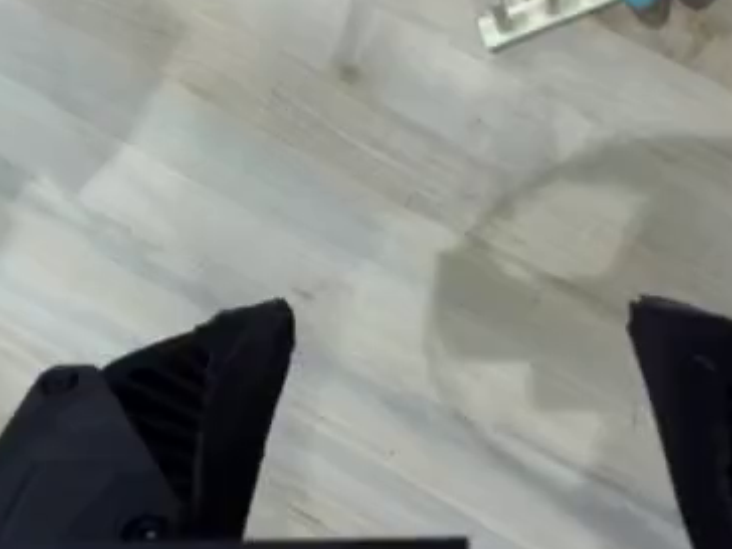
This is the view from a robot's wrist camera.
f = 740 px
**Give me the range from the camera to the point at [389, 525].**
448 mm

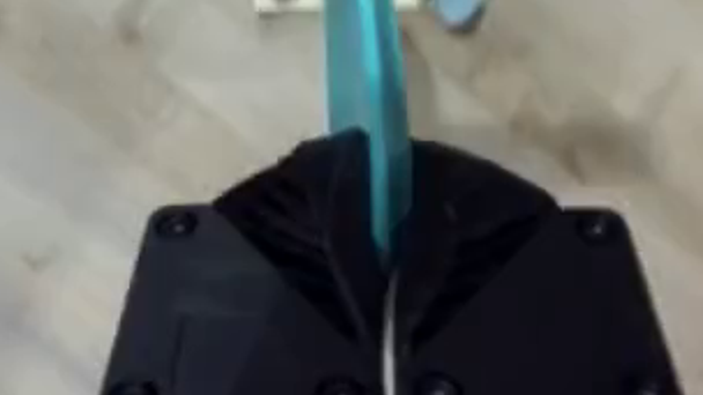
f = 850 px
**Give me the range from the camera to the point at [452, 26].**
459 mm

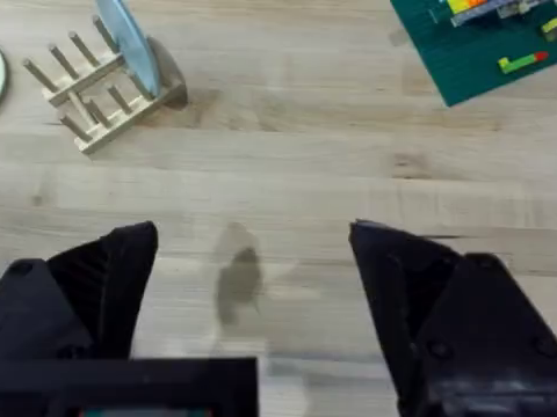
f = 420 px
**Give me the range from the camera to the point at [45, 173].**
429 mm

